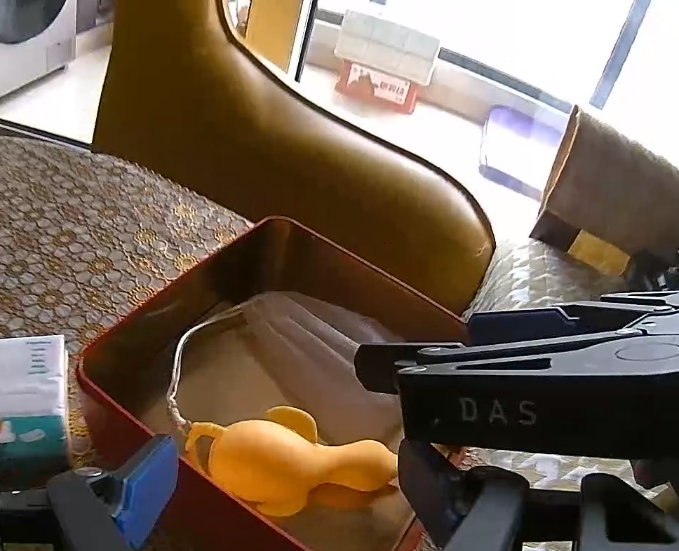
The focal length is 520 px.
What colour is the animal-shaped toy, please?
Orange

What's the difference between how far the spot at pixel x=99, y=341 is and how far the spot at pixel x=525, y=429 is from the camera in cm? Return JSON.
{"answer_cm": 13.6}

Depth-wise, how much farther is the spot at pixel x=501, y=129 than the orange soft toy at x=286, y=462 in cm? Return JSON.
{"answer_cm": 188.6}

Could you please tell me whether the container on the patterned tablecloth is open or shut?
Open

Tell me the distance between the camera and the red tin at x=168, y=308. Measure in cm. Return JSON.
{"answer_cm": 28.3}

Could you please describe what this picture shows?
A robot gripper reaches towards an open red box holding an orange animal-shaped toy and a whitish mesh bag, on a table with a patterned cloth beside a brown chair.

